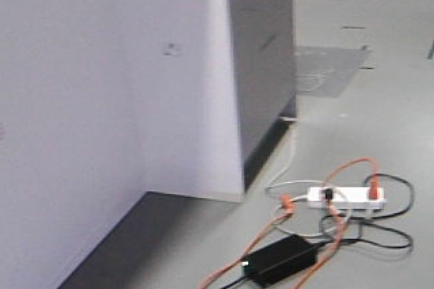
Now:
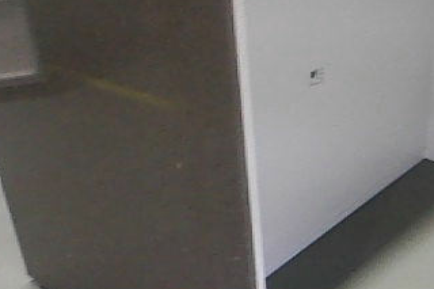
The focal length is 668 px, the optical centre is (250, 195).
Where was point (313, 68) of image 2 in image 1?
out of view
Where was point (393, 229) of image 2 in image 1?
[122, 276]
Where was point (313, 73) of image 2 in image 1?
out of view
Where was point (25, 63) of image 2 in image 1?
out of view
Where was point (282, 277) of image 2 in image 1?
out of view
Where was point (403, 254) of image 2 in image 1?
out of view
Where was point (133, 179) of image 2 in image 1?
out of view
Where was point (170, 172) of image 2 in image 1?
out of view
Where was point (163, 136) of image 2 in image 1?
out of view
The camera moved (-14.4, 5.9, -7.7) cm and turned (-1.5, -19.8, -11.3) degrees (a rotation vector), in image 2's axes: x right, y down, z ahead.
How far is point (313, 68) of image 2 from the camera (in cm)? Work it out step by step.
Same point in image 1: out of view, so can't triangulate
Depth ≈ 152.5 cm
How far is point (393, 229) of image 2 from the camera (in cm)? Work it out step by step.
Same point in image 1: (122, 276)
Lens distortion: small
Corrected for the turn = (122, 276) rotated by (1.5, 19.8, 11.3) degrees = (342, 254)
Shift in x = 342 - 393 = -51 px
Pixels from centre = 342 - 250 = 92 px
Depth = (focal length * move right - pixels from centre * move ahead) / shift = (668 * (-14.4) - 92 * (-7.7)) / (-51) = (-9619.2 - (-708.4)) / (-51) = -8910.8 / (-51) = 174.7 cm
